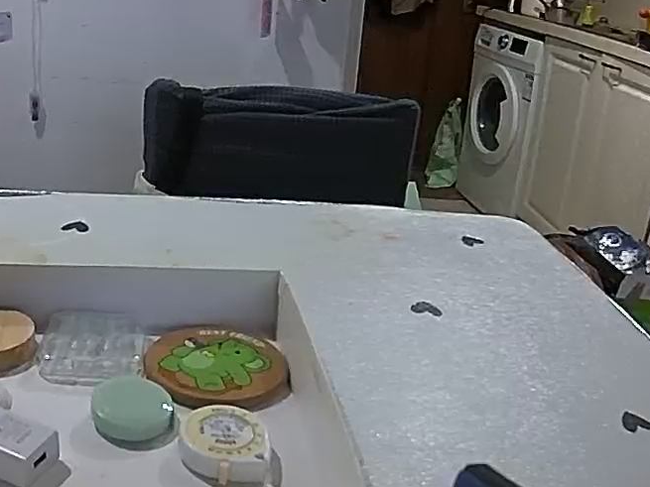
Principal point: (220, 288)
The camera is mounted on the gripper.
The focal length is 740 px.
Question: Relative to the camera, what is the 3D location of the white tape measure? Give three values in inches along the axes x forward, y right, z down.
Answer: [16.1, 0.1, 3.4]

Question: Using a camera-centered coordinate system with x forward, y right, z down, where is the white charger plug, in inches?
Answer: [14.8, -4.4, 3.4]

